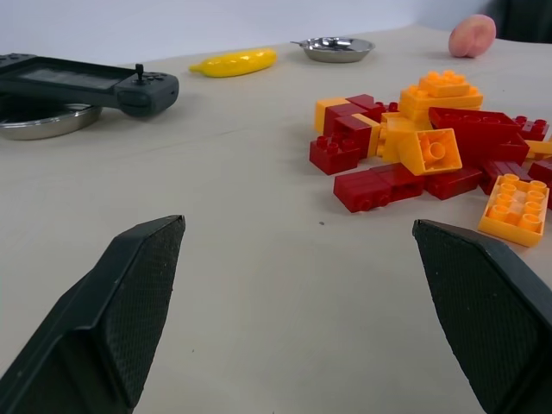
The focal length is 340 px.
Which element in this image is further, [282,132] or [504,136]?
[282,132]

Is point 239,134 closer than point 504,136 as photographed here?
No

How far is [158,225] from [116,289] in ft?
0.093

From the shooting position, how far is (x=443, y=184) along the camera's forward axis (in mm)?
253

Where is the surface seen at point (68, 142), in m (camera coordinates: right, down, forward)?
(-0.222, -0.070, 0.363)

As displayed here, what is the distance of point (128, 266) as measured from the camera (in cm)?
6.6

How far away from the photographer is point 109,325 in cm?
5.9

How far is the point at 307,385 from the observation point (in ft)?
0.444

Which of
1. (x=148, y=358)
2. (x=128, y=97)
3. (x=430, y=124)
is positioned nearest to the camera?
(x=148, y=358)

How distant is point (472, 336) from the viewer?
72mm

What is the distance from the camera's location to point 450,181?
9.98 inches

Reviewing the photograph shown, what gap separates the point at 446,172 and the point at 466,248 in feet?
0.662

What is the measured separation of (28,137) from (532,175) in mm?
483

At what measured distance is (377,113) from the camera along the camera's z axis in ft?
1.083

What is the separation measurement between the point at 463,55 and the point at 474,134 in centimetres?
48.7

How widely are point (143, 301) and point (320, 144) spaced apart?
0.801 feet

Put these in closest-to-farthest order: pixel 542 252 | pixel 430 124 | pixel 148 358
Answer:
1. pixel 148 358
2. pixel 542 252
3. pixel 430 124

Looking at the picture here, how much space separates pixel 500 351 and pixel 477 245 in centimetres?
2.2

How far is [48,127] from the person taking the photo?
0.362m

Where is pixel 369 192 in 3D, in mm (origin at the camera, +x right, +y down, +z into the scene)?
(66, -11, 241)

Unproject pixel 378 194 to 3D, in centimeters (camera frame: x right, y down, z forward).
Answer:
(7.4, -1.0, 24.4)

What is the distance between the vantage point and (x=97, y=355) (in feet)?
0.190

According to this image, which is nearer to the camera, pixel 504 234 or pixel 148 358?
pixel 148 358
